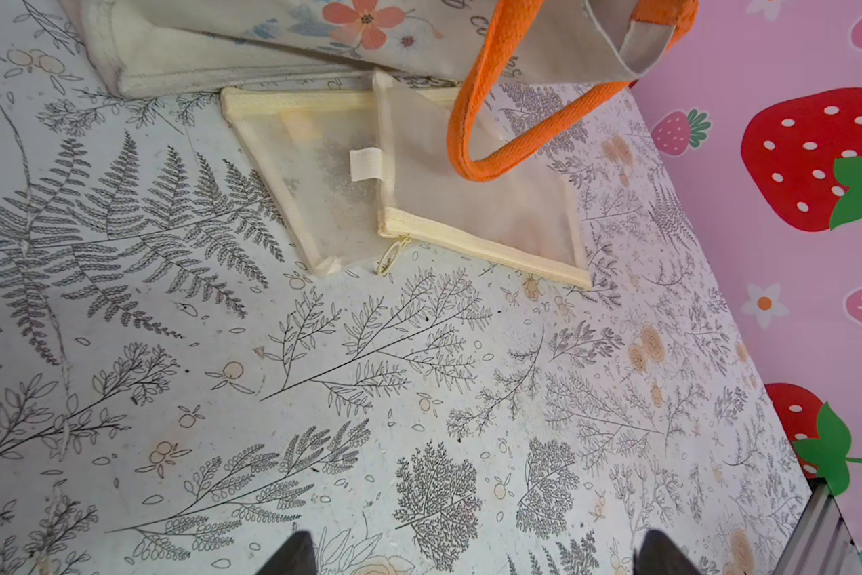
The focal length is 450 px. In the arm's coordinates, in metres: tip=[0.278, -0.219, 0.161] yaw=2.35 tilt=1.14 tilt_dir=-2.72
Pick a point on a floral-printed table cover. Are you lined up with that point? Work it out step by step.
Floral-printed table cover: at (127, 399)
Where the gripper would land if lowered straight down: (274, 568)
Offset right in the image ~ -0.074 m
Offset up in the image ~ 0.056 m
Image right, in the arm's axes = (cos(yaw), sin(yaw)) = (cos(2.35), sin(2.35)) = (-0.703, 0.711)
Image up, in the arm's axes = (-sin(yaw), cos(yaw)) = (-0.711, -0.703)
Move = offset right * image right + offset up * image up = -0.074 * (-0.703, 0.711) + 0.056 * (-0.711, -0.703) = (0.012, -0.092) m
Target = tip + move = (0.278, -0.219) + (0.012, -0.092) = (0.290, -0.311) m
Length of the move = sqrt(0.012**2 + (-0.092)**2) = 0.093 m
Lined up (within 0.02 m)? 0.093 >= 0.02, so no
